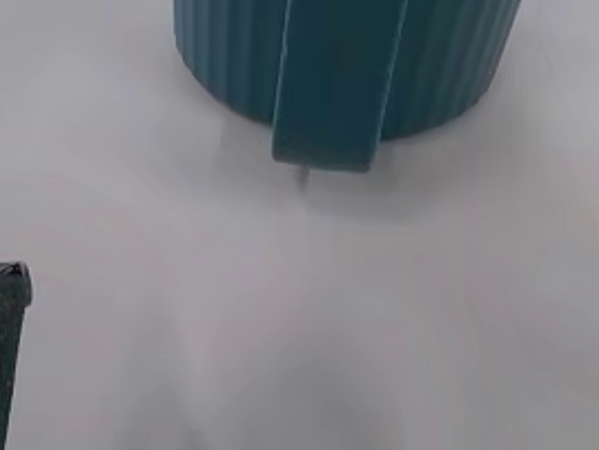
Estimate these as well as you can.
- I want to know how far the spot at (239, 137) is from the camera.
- 0.185 meters
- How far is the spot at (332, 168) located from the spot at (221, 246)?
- 0.027 meters
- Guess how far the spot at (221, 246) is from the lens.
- 0.164 meters
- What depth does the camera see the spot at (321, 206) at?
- 0.174 meters
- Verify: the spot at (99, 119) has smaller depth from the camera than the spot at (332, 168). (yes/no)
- No
